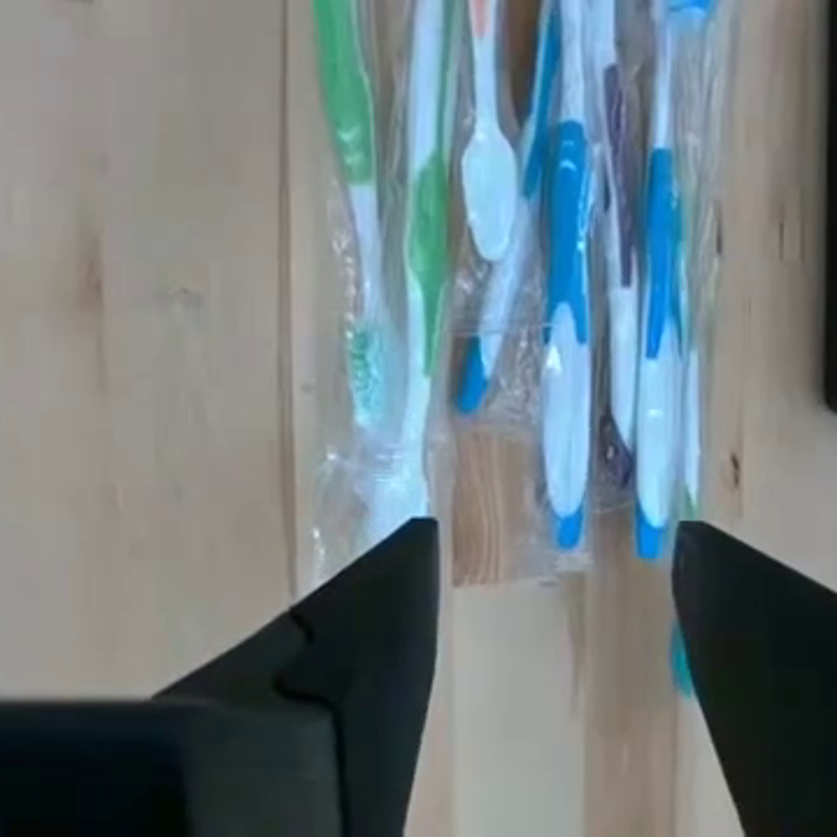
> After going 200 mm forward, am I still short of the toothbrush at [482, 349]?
No
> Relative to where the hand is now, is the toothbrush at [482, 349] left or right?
Left
